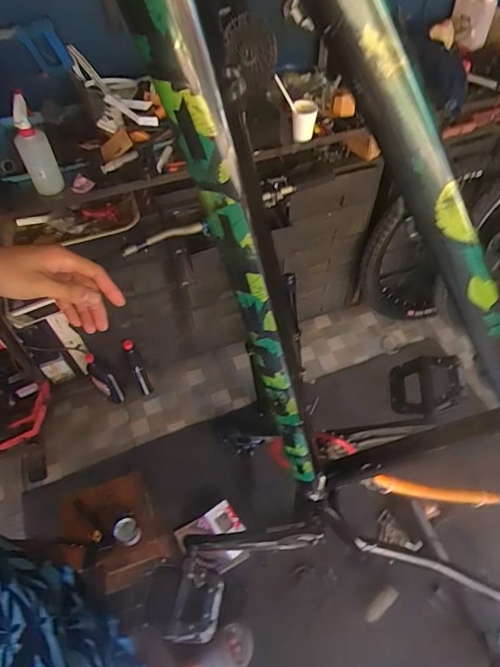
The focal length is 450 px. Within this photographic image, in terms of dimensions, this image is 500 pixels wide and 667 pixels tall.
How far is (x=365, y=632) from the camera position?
53.34 inches

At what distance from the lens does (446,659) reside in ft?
4.152

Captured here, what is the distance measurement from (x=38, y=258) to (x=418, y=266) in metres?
1.661

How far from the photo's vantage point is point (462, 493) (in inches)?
28.69

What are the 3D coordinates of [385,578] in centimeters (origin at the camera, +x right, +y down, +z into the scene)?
(43.0, 77.4, 141.3)

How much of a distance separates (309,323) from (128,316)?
2.818 ft

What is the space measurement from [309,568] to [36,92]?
161.0cm

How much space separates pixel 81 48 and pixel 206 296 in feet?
2.747

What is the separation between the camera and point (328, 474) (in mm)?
609

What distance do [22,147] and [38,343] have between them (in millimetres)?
741

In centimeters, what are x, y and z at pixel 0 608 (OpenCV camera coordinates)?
(-16.3, 18.0, 29.5)

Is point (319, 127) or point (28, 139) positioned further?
point (319, 127)

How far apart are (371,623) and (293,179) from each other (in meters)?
1.375

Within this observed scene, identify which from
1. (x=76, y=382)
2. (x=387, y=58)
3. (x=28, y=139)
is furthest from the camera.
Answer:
(x=76, y=382)

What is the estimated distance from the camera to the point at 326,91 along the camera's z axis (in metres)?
1.393

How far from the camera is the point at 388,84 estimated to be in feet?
0.775

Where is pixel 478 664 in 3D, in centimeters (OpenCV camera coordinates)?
(64.0, 92.8, 124.7)

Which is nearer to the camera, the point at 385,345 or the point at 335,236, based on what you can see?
the point at 335,236

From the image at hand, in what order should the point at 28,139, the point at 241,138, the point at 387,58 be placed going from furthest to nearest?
the point at 241,138, the point at 28,139, the point at 387,58

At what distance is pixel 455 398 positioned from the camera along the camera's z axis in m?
0.635

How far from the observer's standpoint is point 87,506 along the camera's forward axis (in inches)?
45.70

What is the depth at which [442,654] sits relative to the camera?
1.277m

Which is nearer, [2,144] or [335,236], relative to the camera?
[2,144]
